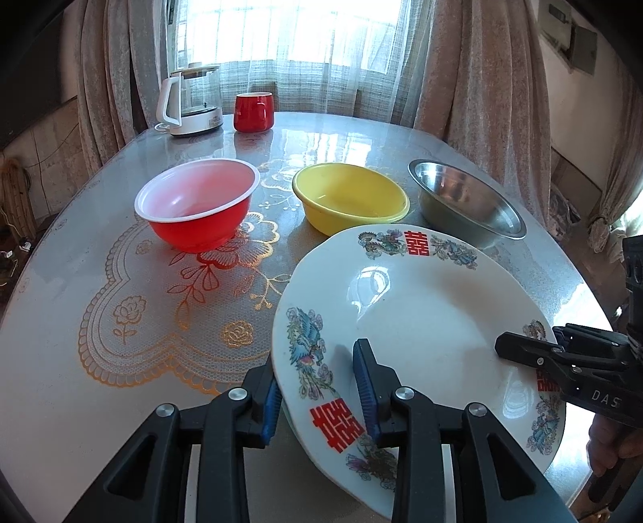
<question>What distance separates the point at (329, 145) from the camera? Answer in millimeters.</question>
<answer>434mm</answer>
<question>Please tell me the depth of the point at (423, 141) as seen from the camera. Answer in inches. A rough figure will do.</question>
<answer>24in</answer>
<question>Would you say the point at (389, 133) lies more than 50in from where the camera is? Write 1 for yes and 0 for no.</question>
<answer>0</answer>
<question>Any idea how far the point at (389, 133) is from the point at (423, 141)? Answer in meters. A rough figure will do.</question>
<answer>0.12m</answer>
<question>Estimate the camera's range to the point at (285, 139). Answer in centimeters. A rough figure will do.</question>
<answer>43cm</answer>
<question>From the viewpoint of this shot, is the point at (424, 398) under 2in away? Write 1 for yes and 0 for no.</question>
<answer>0</answer>
